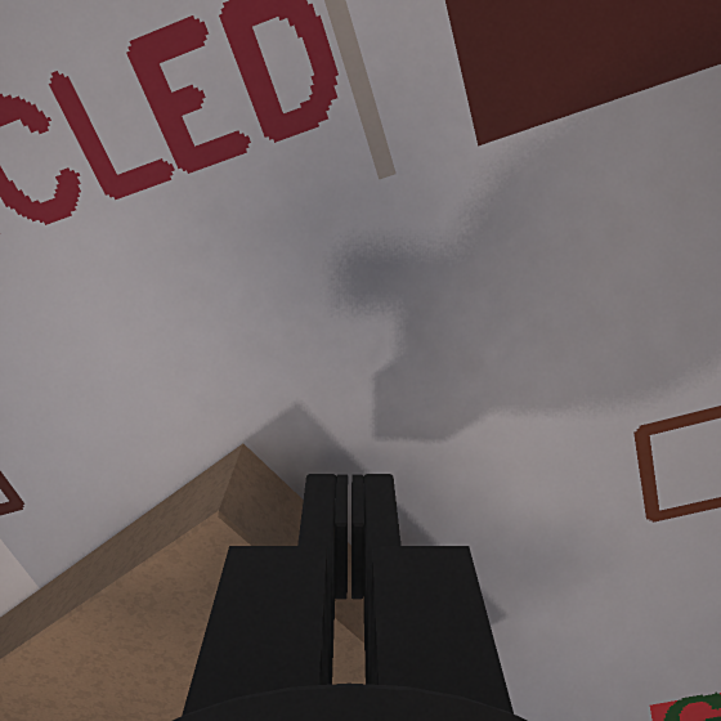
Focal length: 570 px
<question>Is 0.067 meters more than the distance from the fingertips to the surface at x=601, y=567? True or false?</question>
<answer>False.</answer>
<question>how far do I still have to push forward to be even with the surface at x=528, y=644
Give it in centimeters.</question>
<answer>About 2.6 centimeters.</answer>
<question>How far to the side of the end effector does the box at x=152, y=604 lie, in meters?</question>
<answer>It's 0.049 meters left.</answer>
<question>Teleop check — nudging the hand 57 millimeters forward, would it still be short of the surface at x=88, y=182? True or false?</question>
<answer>False.</answer>
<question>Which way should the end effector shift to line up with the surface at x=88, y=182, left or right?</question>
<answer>Left, as far as I can tell.</answer>
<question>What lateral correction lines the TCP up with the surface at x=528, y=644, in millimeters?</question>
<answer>57 millimeters right or so.</answer>
